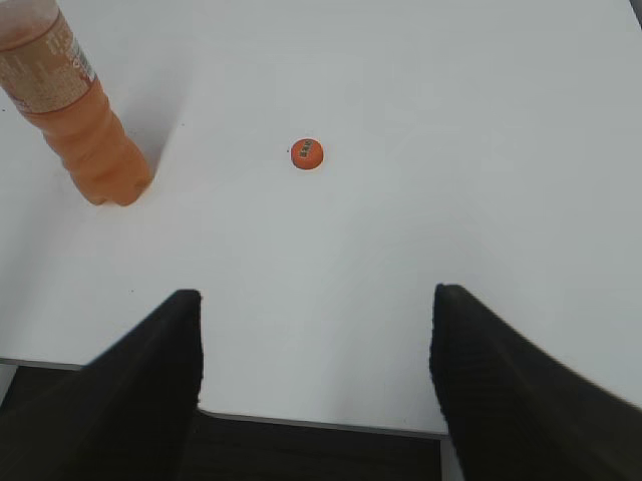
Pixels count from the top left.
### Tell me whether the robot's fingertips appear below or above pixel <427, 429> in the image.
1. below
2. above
2

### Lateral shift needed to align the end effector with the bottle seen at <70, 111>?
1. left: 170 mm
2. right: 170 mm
1

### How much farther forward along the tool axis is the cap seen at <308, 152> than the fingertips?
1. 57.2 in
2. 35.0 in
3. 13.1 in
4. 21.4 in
3

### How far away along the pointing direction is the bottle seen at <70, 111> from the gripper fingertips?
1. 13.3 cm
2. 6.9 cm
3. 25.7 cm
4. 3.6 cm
3

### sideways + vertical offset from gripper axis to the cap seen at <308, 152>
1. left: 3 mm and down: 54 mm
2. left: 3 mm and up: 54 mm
1

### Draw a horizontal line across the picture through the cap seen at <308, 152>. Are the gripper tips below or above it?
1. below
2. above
1

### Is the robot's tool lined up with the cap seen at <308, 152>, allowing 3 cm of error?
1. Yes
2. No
2

